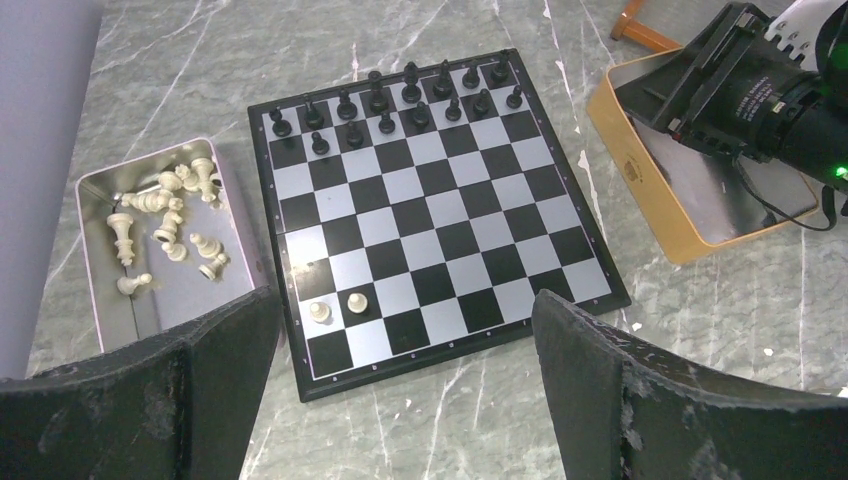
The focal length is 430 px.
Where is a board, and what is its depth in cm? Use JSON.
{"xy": [434, 220], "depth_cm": 38.4}
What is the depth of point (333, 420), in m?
0.34
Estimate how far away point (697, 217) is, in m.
0.40
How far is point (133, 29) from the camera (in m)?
0.47
